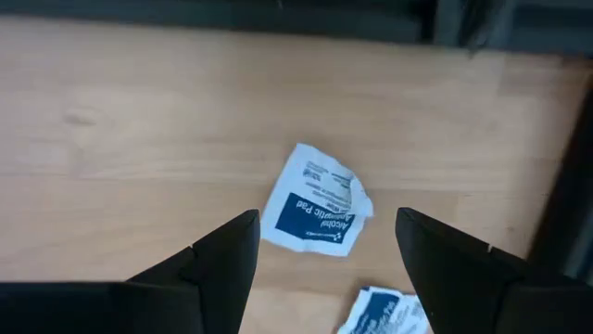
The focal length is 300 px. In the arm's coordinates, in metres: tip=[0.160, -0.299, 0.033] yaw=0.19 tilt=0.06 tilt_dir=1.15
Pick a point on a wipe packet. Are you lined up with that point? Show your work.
Wipe packet: pixel (315, 212)
Spot straight below the gripper: (319, 191)
Gap right in the picture ≈ -0.002 m
Gap up in the picture ≈ -0.011 m
Picture right, in the arm's axes = (cos(yaw), sin(yaw)) = (cos(0.19), sin(0.19)) = (0.982, 0.189)
Picture up, in the arm's axes = (-sin(yaw), cos(yaw)) = (-0.189, 0.982)
Move = gap right × picture right + gap up × picture up = -0.002 × (0.982, 0.189) + (-0.011) × (-0.189, 0.982) = (0.000, -0.011) m
Goal = tip + move = (0.160, -0.299) + (0.000, -0.011) = (0.160, -0.310) m
Length of the move = √(0.000² + (-0.011)²) = 0.011 m
Lined up (within 0.02 m)? 0.011 < 0.02, so yes
